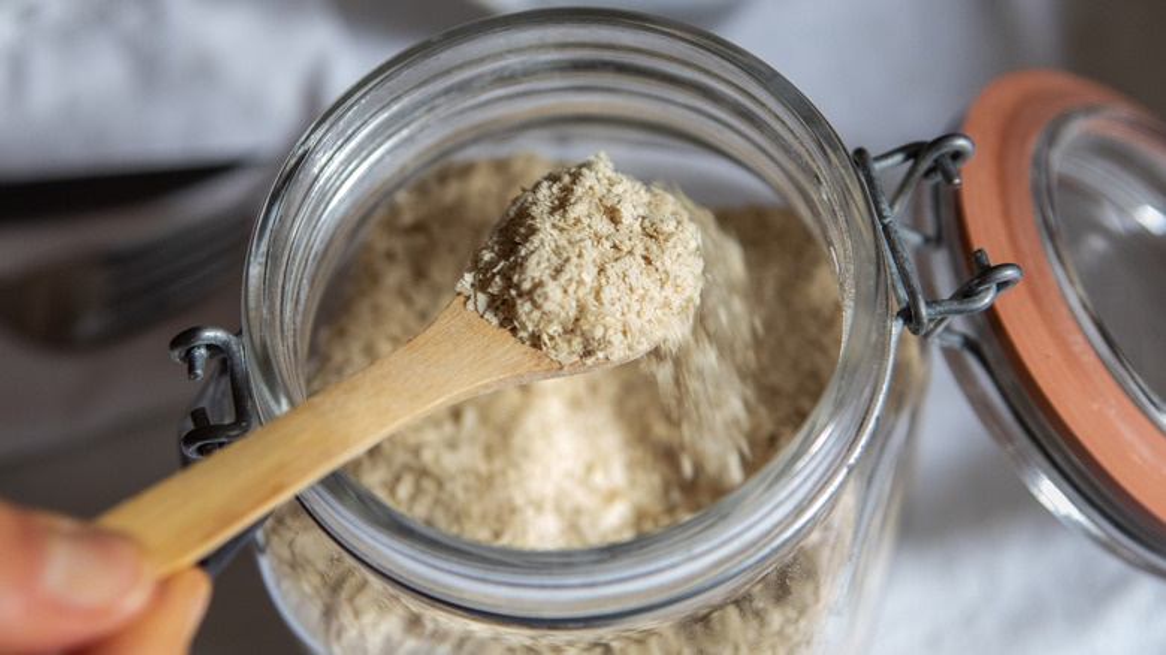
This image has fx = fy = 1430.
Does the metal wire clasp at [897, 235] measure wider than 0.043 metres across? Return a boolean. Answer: false
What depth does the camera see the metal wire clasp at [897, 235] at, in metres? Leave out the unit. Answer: 0.224
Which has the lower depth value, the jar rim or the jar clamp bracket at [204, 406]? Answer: jar rim
